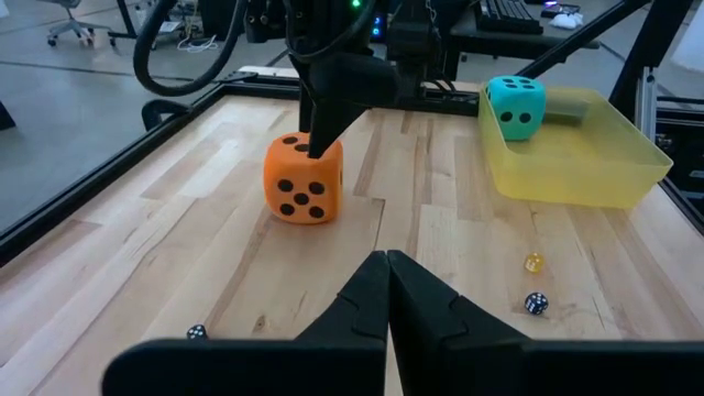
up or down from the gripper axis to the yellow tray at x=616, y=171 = Down.
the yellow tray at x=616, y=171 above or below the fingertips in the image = Above.
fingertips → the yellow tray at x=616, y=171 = 41.8 centimeters.
